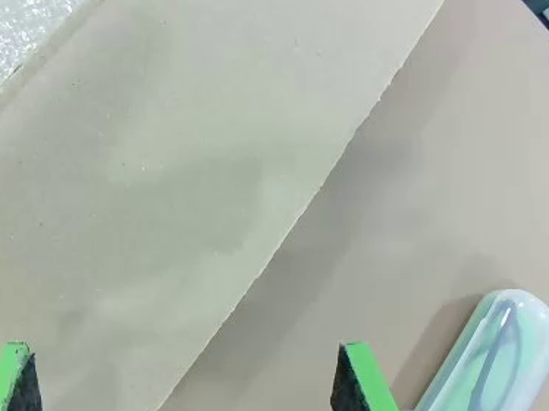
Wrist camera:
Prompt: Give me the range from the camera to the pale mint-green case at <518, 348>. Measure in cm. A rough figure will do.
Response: Approx. 28 cm

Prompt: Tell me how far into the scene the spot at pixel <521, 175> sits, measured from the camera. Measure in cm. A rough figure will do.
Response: Approx. 32 cm

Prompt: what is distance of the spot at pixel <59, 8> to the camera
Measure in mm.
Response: Approx. 227 mm

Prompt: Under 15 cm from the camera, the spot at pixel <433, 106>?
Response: No

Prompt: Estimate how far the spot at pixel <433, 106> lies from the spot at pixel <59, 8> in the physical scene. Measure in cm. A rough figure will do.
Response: Approx. 21 cm

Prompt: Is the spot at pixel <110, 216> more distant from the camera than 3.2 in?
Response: Yes

